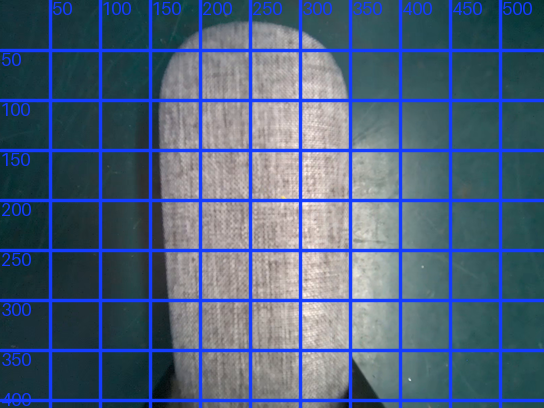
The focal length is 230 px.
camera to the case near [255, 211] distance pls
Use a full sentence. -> From the lens, the case near [255, 211] is about 60 mm away.
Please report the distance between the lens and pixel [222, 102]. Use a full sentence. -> Seen from the camera, pixel [222, 102] lies at a depth of 62 mm.
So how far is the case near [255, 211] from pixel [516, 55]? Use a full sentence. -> The estimated distance from pixel [516, 55] to the case near [255, 211] is 154 mm.
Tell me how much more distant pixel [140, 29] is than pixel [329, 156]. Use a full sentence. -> The front-to-back separation from pixel [329, 156] back to pixel [140, 29] is 31 mm.
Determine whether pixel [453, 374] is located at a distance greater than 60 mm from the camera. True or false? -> true
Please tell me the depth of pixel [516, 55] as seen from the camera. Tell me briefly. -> The z-distance from the camera to pixel [516, 55] is 122 mm.
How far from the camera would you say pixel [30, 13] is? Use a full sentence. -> As far as I can tell, pixel [30, 13] is 92 mm from the camera.
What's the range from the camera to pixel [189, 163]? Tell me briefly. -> Along the camera's viewing axis, pixel [189, 163] is 62 mm out.
